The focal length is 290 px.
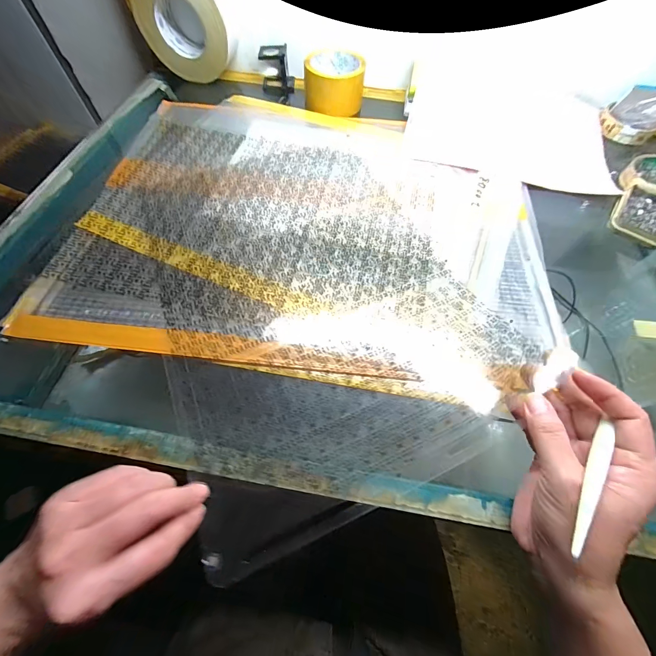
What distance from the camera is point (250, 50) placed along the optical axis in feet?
1.707

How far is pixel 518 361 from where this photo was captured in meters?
0.248

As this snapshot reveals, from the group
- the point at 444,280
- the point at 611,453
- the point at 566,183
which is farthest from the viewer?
the point at 566,183

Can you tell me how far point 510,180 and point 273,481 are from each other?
18.68 inches

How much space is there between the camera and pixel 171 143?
42.8cm

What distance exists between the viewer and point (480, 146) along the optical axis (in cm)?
43.4

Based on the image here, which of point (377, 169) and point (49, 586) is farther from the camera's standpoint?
point (377, 169)

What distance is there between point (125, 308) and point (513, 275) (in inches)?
16.38

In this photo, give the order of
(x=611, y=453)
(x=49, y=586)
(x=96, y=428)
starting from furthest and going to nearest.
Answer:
1. (x=96, y=428)
2. (x=611, y=453)
3. (x=49, y=586)

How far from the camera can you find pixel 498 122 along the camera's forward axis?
452 mm

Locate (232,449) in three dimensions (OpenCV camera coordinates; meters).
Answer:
(-0.079, 0.100, 0.243)

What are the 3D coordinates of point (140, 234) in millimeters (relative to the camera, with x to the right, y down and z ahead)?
(-220, -110, 346)

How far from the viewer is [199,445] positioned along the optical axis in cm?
24.2

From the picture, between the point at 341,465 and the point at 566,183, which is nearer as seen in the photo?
the point at 341,465

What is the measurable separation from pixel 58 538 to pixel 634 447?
1.144 ft

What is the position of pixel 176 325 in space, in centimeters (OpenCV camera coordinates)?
(-14.8, -0.2, 28.7)

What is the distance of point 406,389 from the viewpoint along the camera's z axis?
0.264 m

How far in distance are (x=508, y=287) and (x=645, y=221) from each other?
0.234 metres

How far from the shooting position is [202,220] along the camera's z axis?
355 millimetres

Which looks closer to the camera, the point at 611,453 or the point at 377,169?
the point at 611,453

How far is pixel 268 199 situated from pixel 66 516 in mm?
346

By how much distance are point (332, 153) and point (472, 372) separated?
35.5 centimetres

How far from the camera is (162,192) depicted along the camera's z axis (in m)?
0.379
